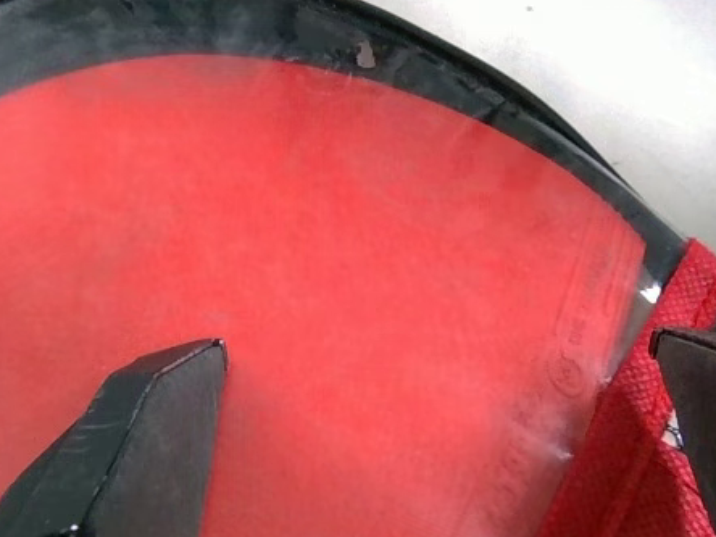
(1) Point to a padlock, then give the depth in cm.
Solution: no padlock in view
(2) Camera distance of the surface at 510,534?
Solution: 10.2 cm
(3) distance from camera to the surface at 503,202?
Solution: 13.1 cm
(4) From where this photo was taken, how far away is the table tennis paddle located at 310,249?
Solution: 12.0 cm
